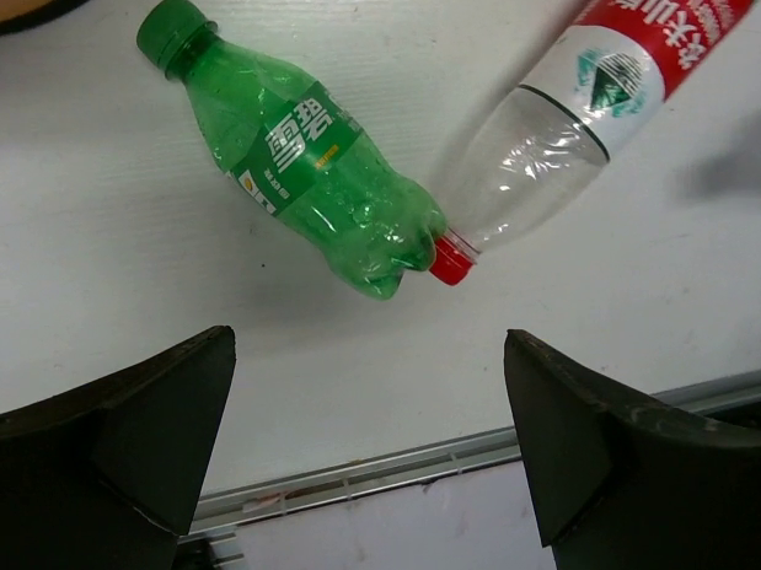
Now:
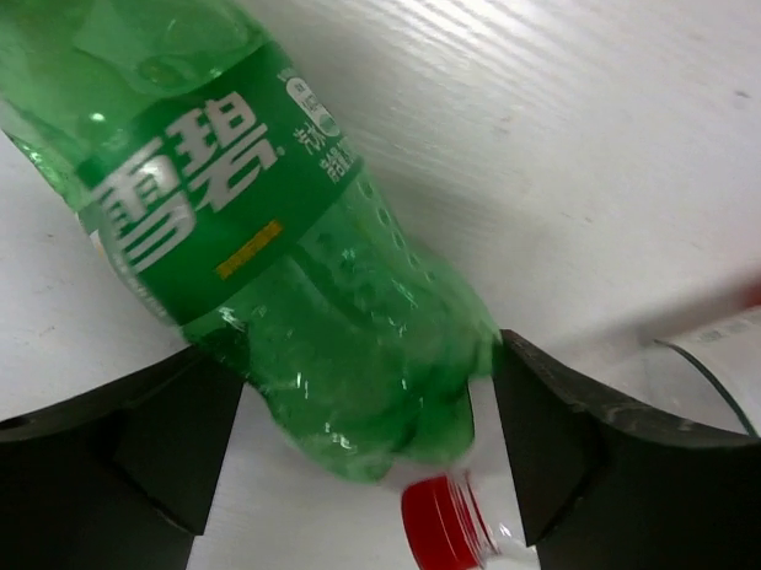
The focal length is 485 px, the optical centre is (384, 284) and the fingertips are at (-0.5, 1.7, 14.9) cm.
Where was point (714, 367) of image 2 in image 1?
[545, 88]
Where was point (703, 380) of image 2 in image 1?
[541, 98]
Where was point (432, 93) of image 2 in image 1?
[310, 17]
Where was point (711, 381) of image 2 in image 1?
[545, 97]
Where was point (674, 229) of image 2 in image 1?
[486, 19]
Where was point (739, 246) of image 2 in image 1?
[529, 8]
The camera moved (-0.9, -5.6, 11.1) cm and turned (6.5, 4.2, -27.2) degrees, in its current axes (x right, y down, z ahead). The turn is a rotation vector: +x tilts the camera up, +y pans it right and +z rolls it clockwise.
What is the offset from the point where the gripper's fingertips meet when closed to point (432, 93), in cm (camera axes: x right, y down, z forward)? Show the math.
In image 1: (310, 17)
Lens distortion: small
With the camera's turn undone = (310, 17) rotated by (-6.5, -4.2, 27.2) degrees = (392, 70)
Shift in x = 392 − 432 = -40 px
Pixels from centre = 392 − 384 = 8 px
Depth = (focal length × move right − pixels from centre × move ahead) / shift = (485 × (-0.9) − 8 × 11.1) / (-40) = (-436.5 − 88.8) / (-40) = -525.3 / (-40) = 13.1 cm
Right of the camera = (x − centre x) × depth / focal length = (432 − 384) × 13.1 / 485 = 1.3 cm
Down from the camera = (y − centre y) × depth / focal length = (93 − 284) × 13.1 / 485 = -5.2 cm
From the fingertips = (right, down, depth) − fingertips = (1.3, -5.2, 13.1) − (-0.5, 1.7, 14.9) = (1.8, -6.9, -1.8) cm
Between the fingers? no
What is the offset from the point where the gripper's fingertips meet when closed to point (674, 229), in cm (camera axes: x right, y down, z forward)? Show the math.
In image 1: (486, 19)
Lens distortion: small
With the camera's turn undone = (486, 19) rotated by (-6.5, -4.2, 27.2) degrees = (537, 151)
Shift in x = 537 − 674 = -137 px
Pixels from centre = 537 − 384 = 153 px
Depth = (focal length × move right − pixels from centre × move ahead) / shift = (485 × (-0.9) − 153 × 11.1) / (-137) = (-436.5 − 1698.3) / (-137) = -2134.8 / (-137) = 15.6 cm
Right of the camera ≈ 9.5 cm
Down from the camera ≈ -1.8 cm
From the fingertips = (right, down, depth) − fingertips = (9.5, -1.8, 15.6) − (-0.5, 1.7, 14.9) = (10.0, -3.5, 0.7) cm
Between the fingers? no
